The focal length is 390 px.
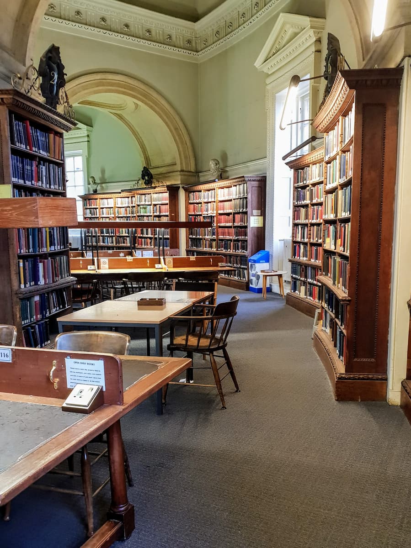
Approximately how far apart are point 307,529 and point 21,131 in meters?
4.15

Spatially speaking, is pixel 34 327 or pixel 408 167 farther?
pixel 34 327

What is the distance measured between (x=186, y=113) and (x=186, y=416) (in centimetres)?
917

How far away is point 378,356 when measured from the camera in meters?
3.16

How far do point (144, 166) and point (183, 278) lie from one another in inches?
269

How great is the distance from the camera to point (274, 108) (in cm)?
790

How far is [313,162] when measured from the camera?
5.98 metres

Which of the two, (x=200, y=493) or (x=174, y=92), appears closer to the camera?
(x=200, y=493)

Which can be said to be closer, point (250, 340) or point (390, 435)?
point (390, 435)

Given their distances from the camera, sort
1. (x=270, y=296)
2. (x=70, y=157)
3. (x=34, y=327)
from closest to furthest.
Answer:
1. (x=34, y=327)
2. (x=270, y=296)
3. (x=70, y=157)

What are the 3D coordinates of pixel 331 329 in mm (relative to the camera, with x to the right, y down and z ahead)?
(1295, 575, 4035)

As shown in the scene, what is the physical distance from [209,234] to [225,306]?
6.88 meters

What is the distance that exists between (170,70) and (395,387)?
31.5 ft

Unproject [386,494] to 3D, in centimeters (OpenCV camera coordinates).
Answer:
(95, 116, 207)

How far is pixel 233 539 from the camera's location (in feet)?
5.82

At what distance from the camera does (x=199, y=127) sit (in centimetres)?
1061

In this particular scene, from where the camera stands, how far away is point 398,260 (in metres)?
2.99

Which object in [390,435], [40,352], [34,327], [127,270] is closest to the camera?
[40,352]

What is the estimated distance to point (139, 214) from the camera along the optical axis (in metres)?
11.5

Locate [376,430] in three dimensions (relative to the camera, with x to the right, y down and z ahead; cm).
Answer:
(118, 108, 271)

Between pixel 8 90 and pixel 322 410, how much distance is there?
3841 mm

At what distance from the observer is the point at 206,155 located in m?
10.4

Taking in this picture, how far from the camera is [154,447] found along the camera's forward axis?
2531mm
